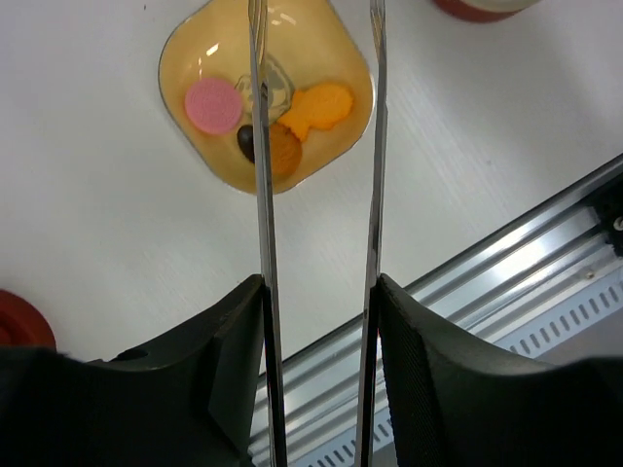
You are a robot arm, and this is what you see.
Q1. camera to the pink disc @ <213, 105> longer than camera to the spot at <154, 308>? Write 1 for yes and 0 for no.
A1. 0

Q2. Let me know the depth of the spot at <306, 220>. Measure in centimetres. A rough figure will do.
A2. 34 centimetres

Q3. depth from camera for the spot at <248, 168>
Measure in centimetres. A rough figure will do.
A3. 31 centimetres

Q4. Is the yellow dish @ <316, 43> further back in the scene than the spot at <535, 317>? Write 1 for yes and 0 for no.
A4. 0

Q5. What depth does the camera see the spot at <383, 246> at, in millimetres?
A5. 346 millimetres

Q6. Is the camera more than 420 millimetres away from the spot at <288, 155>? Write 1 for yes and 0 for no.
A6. 0

